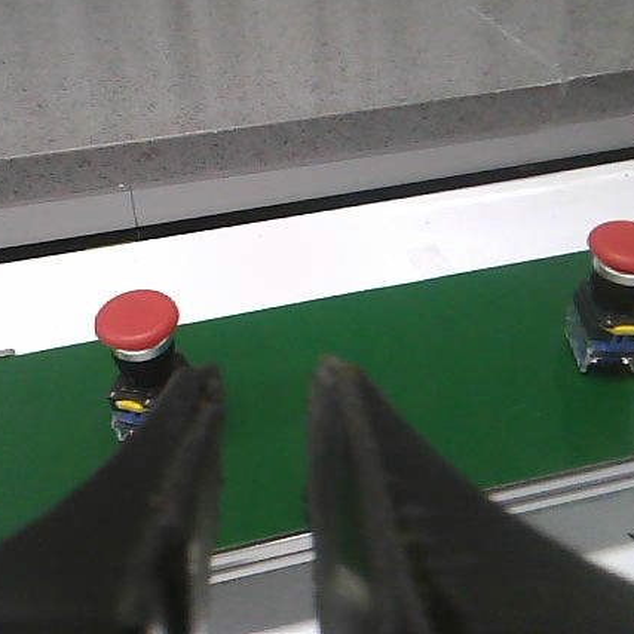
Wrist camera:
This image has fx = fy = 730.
[INFO] estimated width of the red button at pixel x=137, y=321: 35 mm
[INFO] the red button at pixel x=137, y=321 depth estimate: 312 mm
